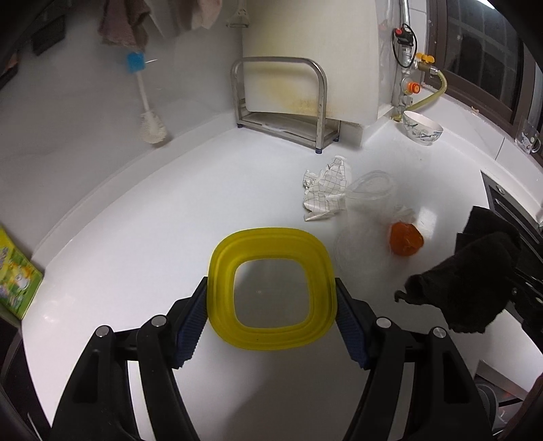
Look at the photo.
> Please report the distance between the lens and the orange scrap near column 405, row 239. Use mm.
187 millimetres.
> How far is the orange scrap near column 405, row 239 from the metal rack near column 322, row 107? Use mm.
228 millimetres.
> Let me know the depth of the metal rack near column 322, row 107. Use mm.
279 millimetres.
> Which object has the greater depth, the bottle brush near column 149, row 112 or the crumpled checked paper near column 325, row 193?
The bottle brush.
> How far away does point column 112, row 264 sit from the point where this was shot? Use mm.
214 millimetres.
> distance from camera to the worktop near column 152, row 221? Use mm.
260 millimetres.
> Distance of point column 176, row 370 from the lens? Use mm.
140 millimetres.
